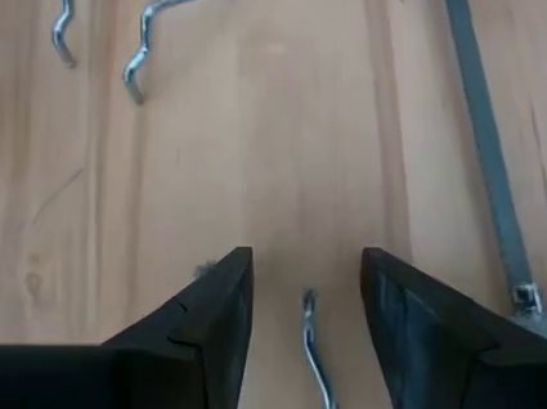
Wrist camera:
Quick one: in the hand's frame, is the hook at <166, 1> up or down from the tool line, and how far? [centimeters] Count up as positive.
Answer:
+6.5
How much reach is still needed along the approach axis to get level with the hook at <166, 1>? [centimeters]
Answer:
3.9
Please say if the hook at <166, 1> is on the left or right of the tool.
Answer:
left
